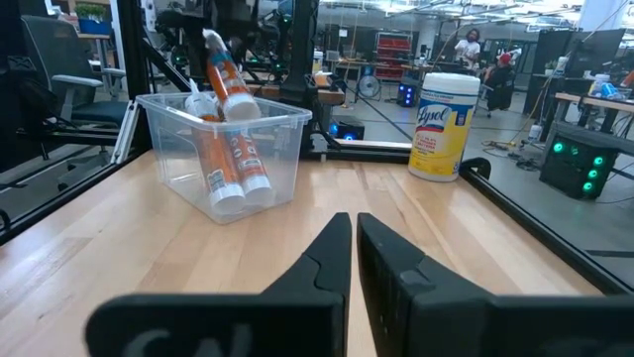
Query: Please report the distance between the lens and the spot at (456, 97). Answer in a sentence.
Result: From the lens, the spot at (456, 97) is about 587 millimeters away.
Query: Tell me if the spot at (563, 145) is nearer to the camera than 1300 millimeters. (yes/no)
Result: No
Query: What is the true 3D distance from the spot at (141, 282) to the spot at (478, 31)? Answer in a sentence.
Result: The vector from the spot at (141, 282) to the spot at (478, 31) has a length of 4948 millimeters.
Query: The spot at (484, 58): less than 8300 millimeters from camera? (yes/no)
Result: Yes
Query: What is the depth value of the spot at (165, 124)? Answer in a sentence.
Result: The distance from the camera to the spot at (165, 124) is 471 millimeters.
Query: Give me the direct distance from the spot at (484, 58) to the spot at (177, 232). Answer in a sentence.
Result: The distance from the spot at (484, 58) to the spot at (177, 232) is 4834 millimeters.
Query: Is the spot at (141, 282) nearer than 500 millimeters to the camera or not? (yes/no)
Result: Yes
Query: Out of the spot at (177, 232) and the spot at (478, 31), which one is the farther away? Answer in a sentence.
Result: Measured from the camera, the farther of the spot at (177, 232) and the spot at (478, 31) is the spot at (478, 31).
